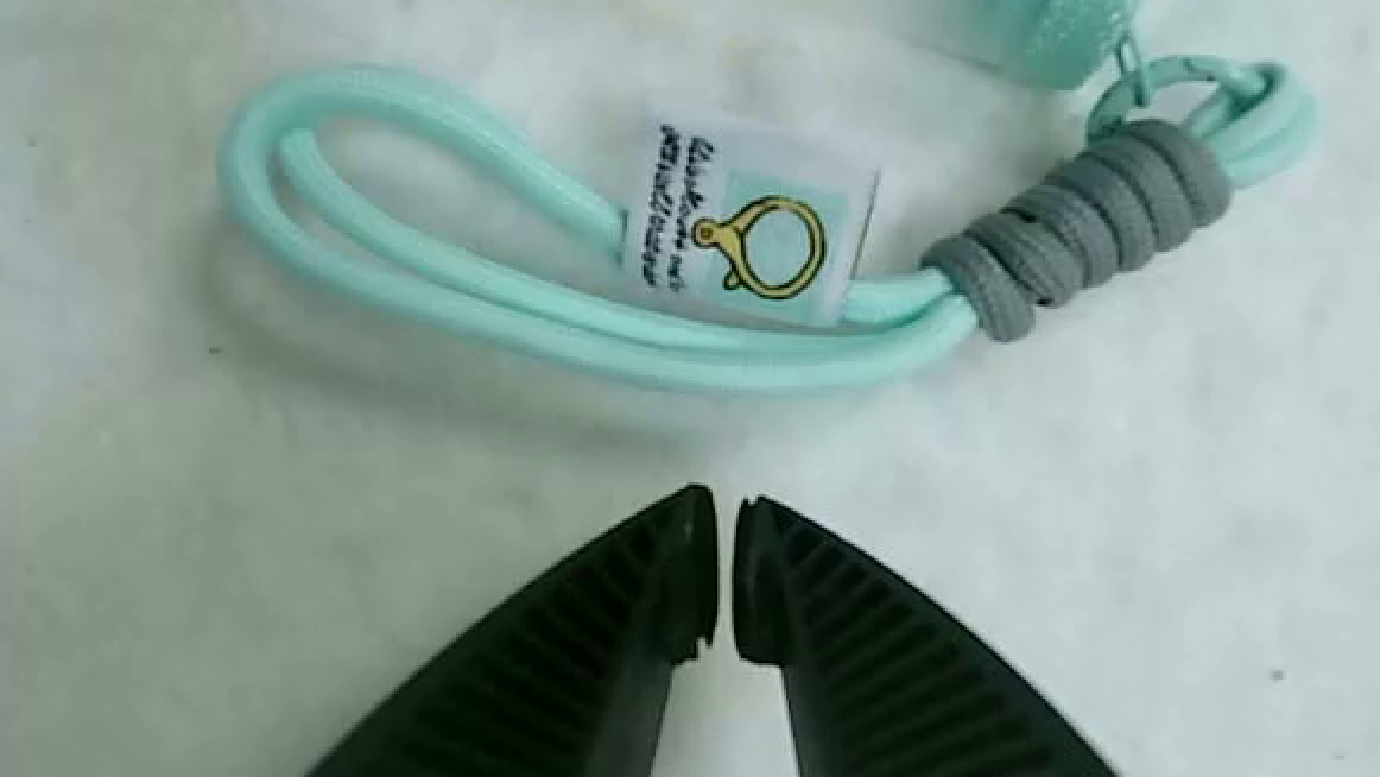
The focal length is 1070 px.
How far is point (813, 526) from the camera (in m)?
0.127
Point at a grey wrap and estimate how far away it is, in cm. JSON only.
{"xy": [1081, 231], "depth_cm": 14.2}
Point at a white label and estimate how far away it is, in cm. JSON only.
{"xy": [742, 231], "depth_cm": 14.4}
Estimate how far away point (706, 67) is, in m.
0.153
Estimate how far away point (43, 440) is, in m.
0.138
